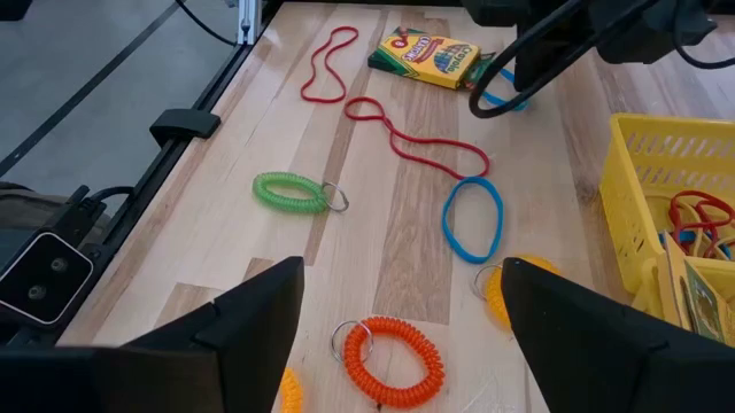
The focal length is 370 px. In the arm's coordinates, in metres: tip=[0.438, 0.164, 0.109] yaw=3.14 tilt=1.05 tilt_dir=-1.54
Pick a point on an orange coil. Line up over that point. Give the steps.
Orange coil: at (419, 394)
Going straight down, the gripper lands at: (400, 383)
Offset right in the picture ≈ 0.009 m
Offset up in the picture ≈ -0.007 m
Picture right, in the arm's axes = (cos(yaw), sin(yaw)) = (cos(3.14), sin(3.14)) = (-1.000, 0.002)
Picture up, in the arm's axes = (-sin(yaw), cos(yaw)) = (-0.002, -1.000)
Move = offset right × picture right + offset up × picture up = 0.009 × (-1.000, 0.002) + (-0.007) × (-0.002, -1.000) = (-0.009, 0.007) m
Target = tip + move = (0.438, 0.164) + (-0.009, 0.007) = (0.429, 0.171) m
Length of the move = √((-0.009)² + 0.007²) = 0.011 m
Already lined up (within 0.02 m)? 0.011 < 0.02, so yes
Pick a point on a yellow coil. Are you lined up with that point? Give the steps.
Yellow coil: at (292, 394)
Going straight down, the gripper lands at: (400, 383)
Offset right in the picture ≈ -0.058 m
Offset up in the picture ≈ -0.006 m
Picture right, in the arm's axes = (cos(yaw), sin(yaw)) = (cos(3.14), sin(3.14)) = (-1.000, 0.002)
Picture up, in the arm's axes = (-sin(yaw), cos(yaw)) = (-0.002, -1.000)
Move = offset right × picture right + offset up × picture up = -0.058 × (-1.000, 0.002) + (-0.006) × (-0.002, -1.000) = (0.058, 0.006) m
Target = tip + move = (0.438, 0.164) + (0.058, 0.006) = (0.496, 0.170) m
Length of the move = √(0.058² + 0.006²) = 0.058 m
Lined up (within 0.02 m)? 0.058 ≥ 0.02, so no
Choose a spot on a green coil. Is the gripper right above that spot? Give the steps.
Green coil: at (312, 205)
Going straight down, the gripper lands at: (400, 383)
Offset right in the picture ≈ -0.057 m
Offset up in the picture ≈ 0.120 m
Picture right, in the arm's axes = (cos(yaw), sin(yaw)) = (cos(3.14), sin(3.14)) = (-1.000, 0.002)
Picture up, in the arm's axes = (-sin(yaw), cos(yaw)) = (-0.002, -1.000)
Move = offset right × picture right + offset up × picture up = -0.057 × (-1.000, 0.002) + 0.120 × (-0.002, -1.000) = (0.057, -0.120) m
Target = tip + move = (0.438, 0.164) + (0.057, -0.120) = (0.495, 0.044) m
Length of the move = √(0.057² + (-0.120)²) = 0.133 m
Lined up (within 0.02 m)? 0.133 ≥ 0.02, so no
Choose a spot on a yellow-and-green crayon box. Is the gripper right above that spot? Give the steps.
Yellow-and-green crayon box: at (422, 56)
Going straight down, the gripper lands at: (400, 383)
Offset right in the picture ≈ 0.038 m
Offset up in the picture ≈ 0.297 m
Picture right, in the arm's axes = (cos(yaw), sin(yaw)) = (cos(3.14), sin(3.14)) = (-1.000, 0.002)
Picture up, in the arm's axes = (-sin(yaw), cos(yaw)) = (-0.002, -1.000)
Move = offset right × picture right + offset up × picture up = 0.038 × (-1.000, 0.002) + 0.297 × (-0.002, -1.000) = (-0.039, -0.297) m
Target = tip + move = (0.438, 0.164) + (-0.039, -0.297) = (0.399, -0.133) m
Length of the move = √((-0.039)² + (-0.297)²) = 0.300 m
Lined up (within 0.02 m)? 0.300 ≥ 0.02, so no
